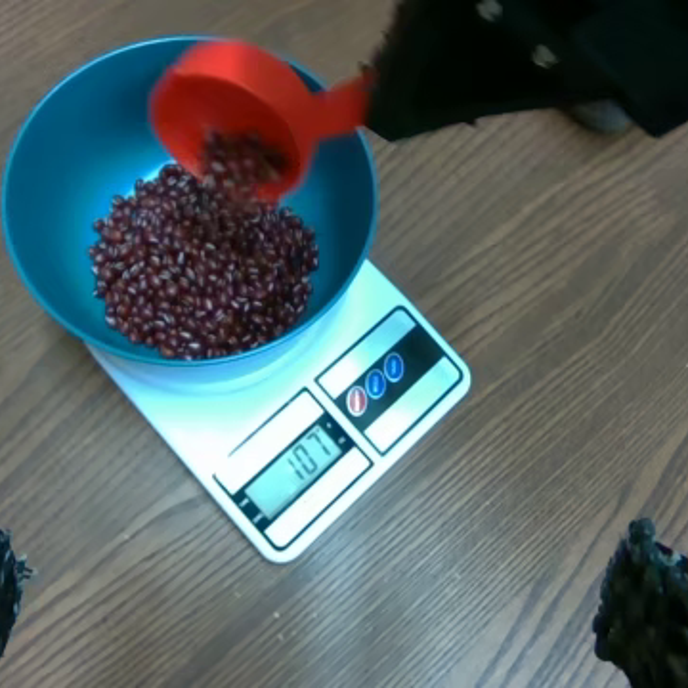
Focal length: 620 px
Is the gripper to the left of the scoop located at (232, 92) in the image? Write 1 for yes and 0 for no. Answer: 0
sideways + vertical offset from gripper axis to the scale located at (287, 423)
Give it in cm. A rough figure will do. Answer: The alignment correction needed for the scale located at (287, 423) in the gripper's own frame is 2 cm left and 11 cm down.
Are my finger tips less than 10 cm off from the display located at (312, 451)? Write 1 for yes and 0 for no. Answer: 0
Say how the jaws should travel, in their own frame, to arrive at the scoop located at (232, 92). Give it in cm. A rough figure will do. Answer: The TCP reaches the scoop located at (232, 92) after a tool-frame translation of 3 cm left, 6 cm up and 17 cm forward.
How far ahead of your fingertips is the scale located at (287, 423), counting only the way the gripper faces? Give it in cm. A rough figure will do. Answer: The approach-axis offset between the TCP and the scale located at (287, 423) is 21 cm.
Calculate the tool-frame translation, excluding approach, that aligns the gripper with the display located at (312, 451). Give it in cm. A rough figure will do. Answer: The alignment correction needed for the display located at (312, 451) in the gripper's own frame is 1 cm left and 12 cm down.
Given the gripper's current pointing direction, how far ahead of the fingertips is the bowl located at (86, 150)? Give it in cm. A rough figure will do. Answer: The forward distance from the fingertips along the gripper's pointing direction to the bowl located at (86, 150) is 26 cm.
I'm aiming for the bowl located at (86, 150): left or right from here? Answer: Measured against the claw, the bowl located at (86, 150) lies left.
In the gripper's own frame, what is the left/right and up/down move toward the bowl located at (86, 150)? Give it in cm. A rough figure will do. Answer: The sideways and vertical offset from the gripper's axis to the bowl located at (86, 150) is 12 cm left and 2 cm up.
